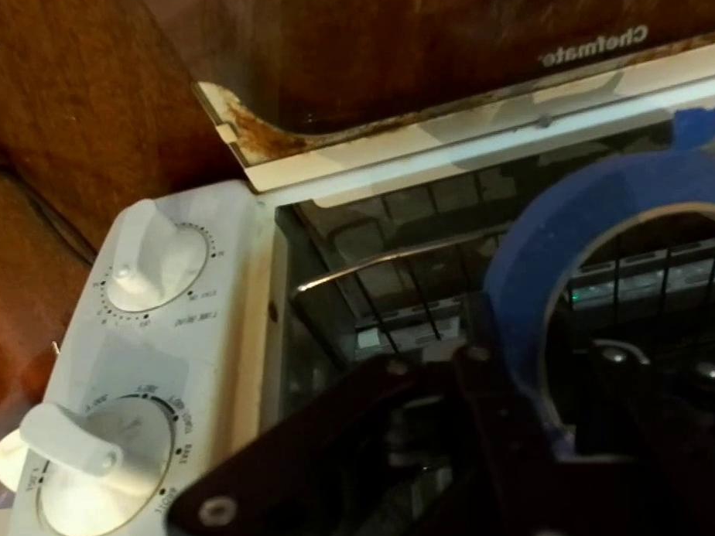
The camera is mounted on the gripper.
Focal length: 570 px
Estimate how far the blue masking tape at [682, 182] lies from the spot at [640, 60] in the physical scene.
Approx. 11.0 cm
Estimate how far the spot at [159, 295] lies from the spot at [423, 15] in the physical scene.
Approx. 14.6 cm
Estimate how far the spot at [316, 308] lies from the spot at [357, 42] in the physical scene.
Approx. 11.3 cm
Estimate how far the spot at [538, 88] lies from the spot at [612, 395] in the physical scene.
Approx. 16.0 cm
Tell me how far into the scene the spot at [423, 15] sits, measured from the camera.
Approx. 21.2 cm
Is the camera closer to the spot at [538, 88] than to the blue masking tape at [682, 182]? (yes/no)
No
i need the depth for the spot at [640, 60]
Approx. 22.1 cm
